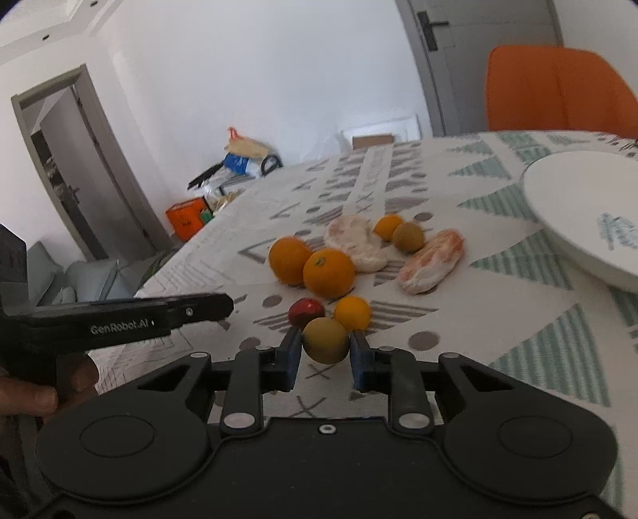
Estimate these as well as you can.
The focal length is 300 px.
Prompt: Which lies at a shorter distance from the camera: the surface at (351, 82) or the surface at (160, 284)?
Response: the surface at (160, 284)

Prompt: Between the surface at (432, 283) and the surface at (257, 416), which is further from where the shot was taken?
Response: the surface at (432, 283)

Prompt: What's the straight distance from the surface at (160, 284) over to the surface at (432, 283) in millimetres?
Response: about 326 mm

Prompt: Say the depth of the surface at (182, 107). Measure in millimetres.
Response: about 1805 mm

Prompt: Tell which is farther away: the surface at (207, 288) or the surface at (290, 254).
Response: the surface at (207, 288)

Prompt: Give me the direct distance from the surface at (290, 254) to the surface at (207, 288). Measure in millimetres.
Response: about 119 mm

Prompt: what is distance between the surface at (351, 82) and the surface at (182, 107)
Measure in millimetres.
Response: about 1272 mm

